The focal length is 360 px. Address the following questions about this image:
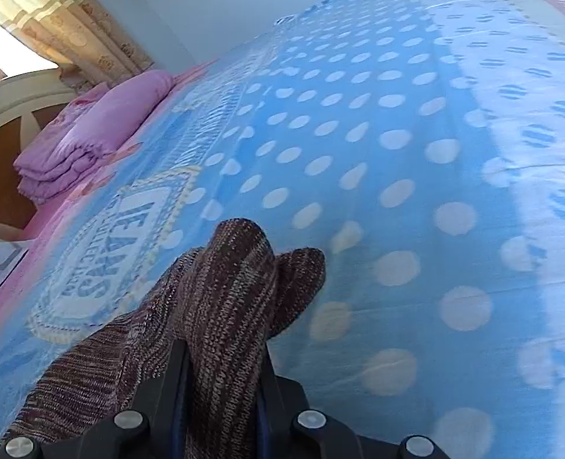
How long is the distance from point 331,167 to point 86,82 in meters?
1.441

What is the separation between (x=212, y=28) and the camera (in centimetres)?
200.5

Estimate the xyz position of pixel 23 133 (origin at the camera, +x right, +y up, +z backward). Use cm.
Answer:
(-96.2, 39.4, -107.2)

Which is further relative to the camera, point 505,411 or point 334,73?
point 334,73

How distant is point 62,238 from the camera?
0.642 m

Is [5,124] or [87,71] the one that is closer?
[5,124]

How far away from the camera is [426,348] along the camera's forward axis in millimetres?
178

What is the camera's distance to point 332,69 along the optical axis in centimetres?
53.1

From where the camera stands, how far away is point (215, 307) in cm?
10.2

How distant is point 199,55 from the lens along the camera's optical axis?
2.163 metres

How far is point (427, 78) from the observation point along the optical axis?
368 millimetres

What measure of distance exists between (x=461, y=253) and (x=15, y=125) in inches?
56.93

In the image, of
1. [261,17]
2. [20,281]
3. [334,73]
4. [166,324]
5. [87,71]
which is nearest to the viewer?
[166,324]

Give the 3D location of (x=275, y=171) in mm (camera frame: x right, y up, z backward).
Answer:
(-7, 65, -400)

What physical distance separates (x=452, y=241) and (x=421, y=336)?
7.0 cm

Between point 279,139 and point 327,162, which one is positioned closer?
point 327,162

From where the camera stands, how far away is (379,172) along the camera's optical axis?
30.3 cm

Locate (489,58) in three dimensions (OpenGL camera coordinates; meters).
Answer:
(0.252, 0.200, -0.335)

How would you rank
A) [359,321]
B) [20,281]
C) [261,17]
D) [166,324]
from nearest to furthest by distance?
[166,324] < [359,321] < [20,281] < [261,17]

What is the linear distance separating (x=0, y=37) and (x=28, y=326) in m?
1.323

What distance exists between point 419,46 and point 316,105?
18.4 cm

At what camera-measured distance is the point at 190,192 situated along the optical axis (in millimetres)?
463

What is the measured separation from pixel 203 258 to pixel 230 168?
353 mm
